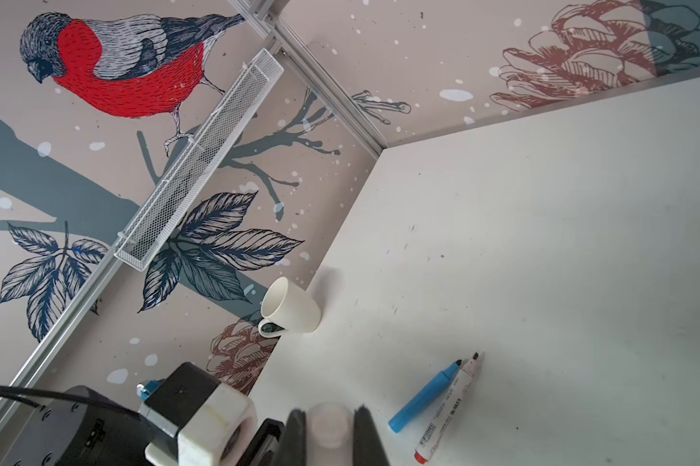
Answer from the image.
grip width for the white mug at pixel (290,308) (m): 0.107
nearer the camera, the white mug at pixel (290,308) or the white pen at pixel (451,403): white pen
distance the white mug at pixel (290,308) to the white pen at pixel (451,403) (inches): 12.7
